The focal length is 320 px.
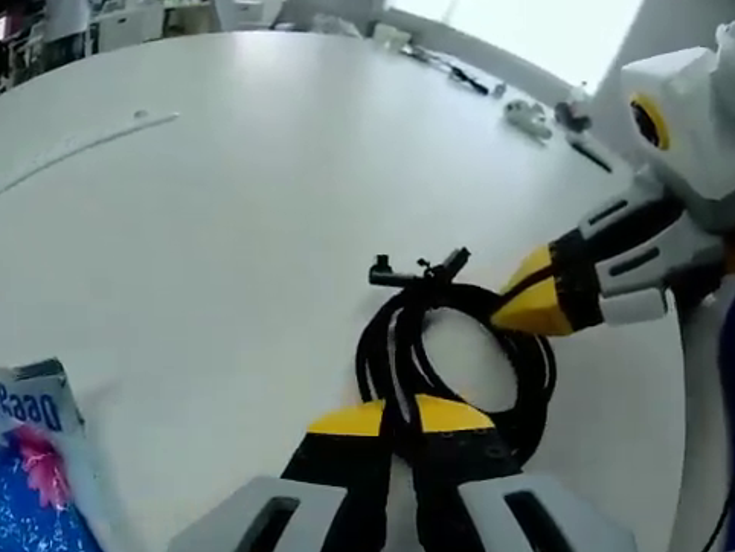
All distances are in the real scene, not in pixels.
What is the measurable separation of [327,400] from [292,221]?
0.387ft

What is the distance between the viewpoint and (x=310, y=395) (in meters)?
0.133

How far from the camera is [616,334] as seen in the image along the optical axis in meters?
0.215

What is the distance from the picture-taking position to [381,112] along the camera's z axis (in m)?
0.394

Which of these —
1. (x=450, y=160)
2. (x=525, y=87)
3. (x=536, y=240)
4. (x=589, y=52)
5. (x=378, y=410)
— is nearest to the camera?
(x=378, y=410)

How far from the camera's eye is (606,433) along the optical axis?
0.482 ft

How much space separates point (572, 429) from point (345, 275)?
16.5cm

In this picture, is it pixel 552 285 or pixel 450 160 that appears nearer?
pixel 552 285

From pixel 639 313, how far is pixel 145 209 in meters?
0.281

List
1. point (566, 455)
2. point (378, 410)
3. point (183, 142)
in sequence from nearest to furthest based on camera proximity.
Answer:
point (378, 410) → point (566, 455) → point (183, 142)

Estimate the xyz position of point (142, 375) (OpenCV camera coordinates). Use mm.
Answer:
(-101, 45, 114)

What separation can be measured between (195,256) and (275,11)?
12.251 feet

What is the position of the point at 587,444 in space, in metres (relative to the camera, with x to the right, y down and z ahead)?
(0.128, 0.103, 0.140)

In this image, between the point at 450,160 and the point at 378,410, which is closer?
the point at 378,410

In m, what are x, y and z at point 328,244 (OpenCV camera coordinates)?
(-0.024, -0.019, 0.199)

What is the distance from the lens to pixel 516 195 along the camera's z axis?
330mm

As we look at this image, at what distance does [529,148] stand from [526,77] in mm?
1692

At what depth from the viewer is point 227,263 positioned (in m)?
0.169

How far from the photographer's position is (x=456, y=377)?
0.157 m

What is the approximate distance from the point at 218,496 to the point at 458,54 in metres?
2.463

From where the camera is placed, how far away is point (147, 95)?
292mm

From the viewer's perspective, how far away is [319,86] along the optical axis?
417mm

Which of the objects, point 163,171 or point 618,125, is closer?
point 163,171
